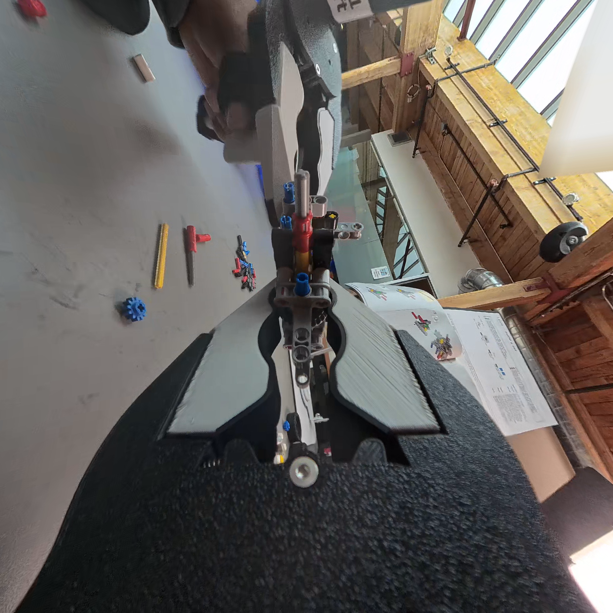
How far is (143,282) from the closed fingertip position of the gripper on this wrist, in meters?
0.103

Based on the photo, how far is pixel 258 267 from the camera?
0.430 m

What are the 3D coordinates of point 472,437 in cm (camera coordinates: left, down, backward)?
(-4.0, 3.2, -6.2)

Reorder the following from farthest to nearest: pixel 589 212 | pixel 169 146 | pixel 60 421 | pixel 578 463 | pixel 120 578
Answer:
pixel 589 212, pixel 578 463, pixel 169 146, pixel 60 421, pixel 120 578

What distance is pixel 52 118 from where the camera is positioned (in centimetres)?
12.5

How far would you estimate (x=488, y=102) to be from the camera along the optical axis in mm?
3803

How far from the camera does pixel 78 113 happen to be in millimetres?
141

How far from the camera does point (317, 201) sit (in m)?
0.132

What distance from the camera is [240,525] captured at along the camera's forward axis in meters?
0.045

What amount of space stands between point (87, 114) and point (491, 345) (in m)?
0.769

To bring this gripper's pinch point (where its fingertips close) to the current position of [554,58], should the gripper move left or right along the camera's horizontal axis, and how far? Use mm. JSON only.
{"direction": "right", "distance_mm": 3356}

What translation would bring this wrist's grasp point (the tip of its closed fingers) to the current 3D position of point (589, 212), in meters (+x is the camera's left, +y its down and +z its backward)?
(-3.093, -1.011, -2.661)

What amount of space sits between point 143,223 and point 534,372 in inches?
139.66

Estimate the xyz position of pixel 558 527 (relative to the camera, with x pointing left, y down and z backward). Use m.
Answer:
(-0.437, 0.384, -0.446)

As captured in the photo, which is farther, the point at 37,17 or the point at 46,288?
the point at 37,17

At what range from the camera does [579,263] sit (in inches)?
86.87

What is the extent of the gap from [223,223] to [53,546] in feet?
0.968

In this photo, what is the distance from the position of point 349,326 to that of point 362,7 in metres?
0.223

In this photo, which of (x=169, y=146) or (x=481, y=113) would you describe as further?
(x=481, y=113)

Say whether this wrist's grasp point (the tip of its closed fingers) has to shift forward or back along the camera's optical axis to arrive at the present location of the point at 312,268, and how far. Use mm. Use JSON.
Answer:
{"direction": "back", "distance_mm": 44}

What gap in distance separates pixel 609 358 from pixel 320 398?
3.228 m

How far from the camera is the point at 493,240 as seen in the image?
4.153 m

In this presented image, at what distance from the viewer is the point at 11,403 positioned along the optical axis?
0.287ft

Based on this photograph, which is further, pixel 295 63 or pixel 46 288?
pixel 295 63

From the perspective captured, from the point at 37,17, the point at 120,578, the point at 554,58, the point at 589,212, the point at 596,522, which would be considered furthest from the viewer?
the point at 554,58

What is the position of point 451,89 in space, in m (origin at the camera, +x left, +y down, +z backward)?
(-2.318, -3.466, -4.109)

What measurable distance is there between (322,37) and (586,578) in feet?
2.657
